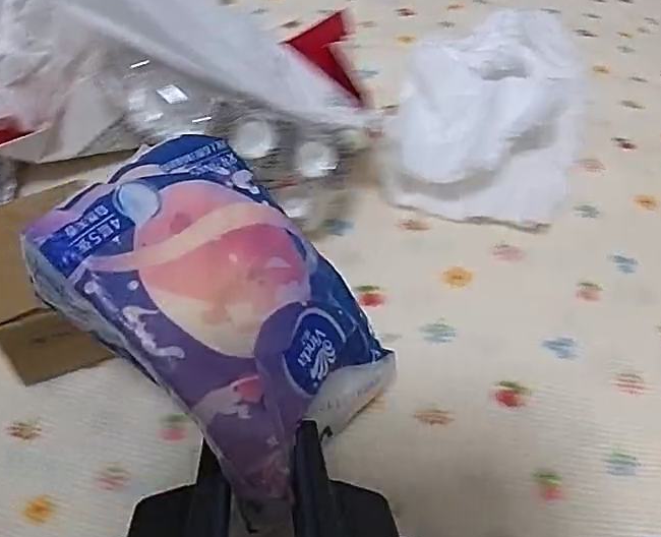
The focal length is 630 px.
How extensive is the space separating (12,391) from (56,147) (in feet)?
0.279

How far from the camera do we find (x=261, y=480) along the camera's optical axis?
0.369ft

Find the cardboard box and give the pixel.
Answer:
(13,266)

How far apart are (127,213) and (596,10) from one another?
0.947 ft

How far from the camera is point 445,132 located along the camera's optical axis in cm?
19.6

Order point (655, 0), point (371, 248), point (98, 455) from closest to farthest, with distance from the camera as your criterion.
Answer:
point (98, 455) → point (371, 248) → point (655, 0)

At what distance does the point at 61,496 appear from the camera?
12.9 cm

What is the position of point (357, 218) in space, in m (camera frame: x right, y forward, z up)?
(0.008, 0.189, 0.015)

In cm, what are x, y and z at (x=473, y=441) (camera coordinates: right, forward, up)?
(3.4, 14.0, -4.0)

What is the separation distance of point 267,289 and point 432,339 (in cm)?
5.7

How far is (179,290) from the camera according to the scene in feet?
0.370

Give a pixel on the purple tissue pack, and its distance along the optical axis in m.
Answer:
(214,286), 0.115 m

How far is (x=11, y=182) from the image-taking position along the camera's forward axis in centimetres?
19.0

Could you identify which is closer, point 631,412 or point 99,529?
point 99,529

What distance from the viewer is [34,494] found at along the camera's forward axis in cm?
12.8

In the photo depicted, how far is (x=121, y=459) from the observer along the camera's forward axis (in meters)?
0.136

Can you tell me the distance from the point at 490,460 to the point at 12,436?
11.7cm

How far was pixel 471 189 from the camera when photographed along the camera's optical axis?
183mm

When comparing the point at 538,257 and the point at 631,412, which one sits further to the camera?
the point at 538,257
